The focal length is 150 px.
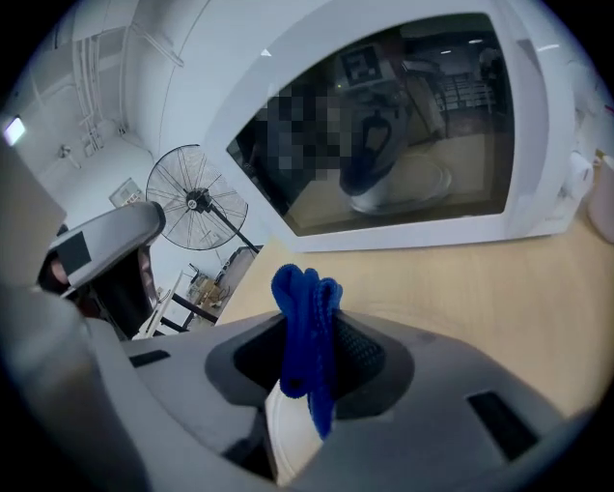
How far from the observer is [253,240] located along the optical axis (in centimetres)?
204.5

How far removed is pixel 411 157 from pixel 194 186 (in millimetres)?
1269

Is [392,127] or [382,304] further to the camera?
[382,304]

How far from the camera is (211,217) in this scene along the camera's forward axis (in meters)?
1.06

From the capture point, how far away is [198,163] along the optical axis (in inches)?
32.45

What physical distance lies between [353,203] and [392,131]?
0.08 m

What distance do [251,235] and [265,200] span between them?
6.203 feet

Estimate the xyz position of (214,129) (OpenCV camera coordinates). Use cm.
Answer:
(-10.9, -13.6, 12.7)

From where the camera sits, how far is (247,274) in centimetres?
36.8

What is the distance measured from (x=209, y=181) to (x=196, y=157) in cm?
20.2

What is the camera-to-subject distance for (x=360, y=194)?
0.14 meters

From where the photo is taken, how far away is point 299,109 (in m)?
0.09

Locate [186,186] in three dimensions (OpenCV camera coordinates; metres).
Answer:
(-0.892, -0.437, 0.864)

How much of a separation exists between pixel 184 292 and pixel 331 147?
288.0 centimetres

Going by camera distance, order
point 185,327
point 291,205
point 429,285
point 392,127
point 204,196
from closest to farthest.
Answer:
point 392,127 → point 429,285 → point 291,205 → point 204,196 → point 185,327

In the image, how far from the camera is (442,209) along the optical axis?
0.11 m

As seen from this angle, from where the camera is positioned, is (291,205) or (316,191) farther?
(291,205)

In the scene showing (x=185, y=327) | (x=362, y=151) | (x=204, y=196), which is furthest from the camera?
(x=185, y=327)

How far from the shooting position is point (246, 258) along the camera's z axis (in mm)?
2258

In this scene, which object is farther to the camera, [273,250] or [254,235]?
[254,235]

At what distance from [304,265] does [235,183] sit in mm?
181

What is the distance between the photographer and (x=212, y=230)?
3.616 ft

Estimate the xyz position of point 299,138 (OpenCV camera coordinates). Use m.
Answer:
(-0.007, -0.098, 0.116)
